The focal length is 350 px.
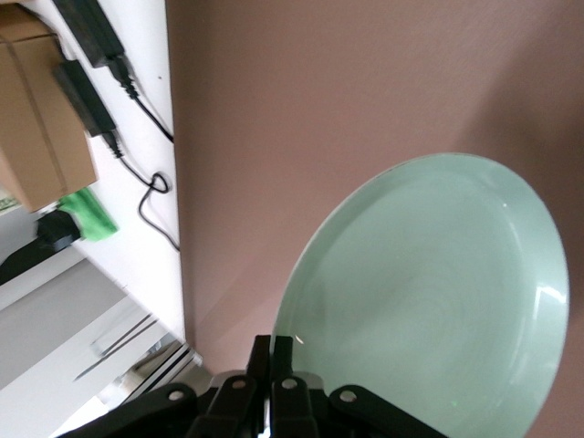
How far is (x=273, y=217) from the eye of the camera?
448 mm

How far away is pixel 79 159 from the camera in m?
0.684

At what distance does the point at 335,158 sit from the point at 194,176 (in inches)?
10.03

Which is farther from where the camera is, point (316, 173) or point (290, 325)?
point (316, 173)

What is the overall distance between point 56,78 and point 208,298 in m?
0.476

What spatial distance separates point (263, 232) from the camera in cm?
48.1

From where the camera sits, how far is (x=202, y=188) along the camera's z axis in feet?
1.698

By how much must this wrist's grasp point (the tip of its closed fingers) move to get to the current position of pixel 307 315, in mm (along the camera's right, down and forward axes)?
(16, -19, 2)

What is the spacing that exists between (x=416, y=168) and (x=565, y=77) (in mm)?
123

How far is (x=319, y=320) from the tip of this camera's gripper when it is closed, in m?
0.028

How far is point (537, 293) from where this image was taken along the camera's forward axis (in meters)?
0.205

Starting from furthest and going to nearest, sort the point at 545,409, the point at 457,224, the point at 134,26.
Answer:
the point at 134,26 > the point at 545,409 > the point at 457,224

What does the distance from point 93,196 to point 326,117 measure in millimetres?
747

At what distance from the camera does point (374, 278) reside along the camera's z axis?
0.585ft

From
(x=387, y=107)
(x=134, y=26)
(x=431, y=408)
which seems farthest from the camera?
(x=134, y=26)

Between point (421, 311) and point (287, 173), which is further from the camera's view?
point (287, 173)

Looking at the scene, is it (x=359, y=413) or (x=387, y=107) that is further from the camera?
(x=387, y=107)

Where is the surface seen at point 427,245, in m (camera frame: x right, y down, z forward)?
(0.068, 0.012, 0.182)

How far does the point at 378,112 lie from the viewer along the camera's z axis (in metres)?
0.283

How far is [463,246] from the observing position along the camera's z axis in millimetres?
189

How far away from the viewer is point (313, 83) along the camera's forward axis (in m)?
0.305

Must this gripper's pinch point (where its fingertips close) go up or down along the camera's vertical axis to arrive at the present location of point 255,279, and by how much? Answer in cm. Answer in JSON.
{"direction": "down", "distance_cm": 2.9}

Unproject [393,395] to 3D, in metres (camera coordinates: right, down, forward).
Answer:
(0.056, 0.099, 0.201)

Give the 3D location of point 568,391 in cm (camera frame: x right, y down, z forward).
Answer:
(24.4, 15.1, 31.3)

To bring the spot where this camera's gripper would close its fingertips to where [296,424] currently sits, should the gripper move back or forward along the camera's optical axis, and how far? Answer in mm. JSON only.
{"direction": "back", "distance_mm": 75}

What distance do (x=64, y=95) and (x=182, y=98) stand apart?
29.8cm

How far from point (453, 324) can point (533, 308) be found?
0.050m
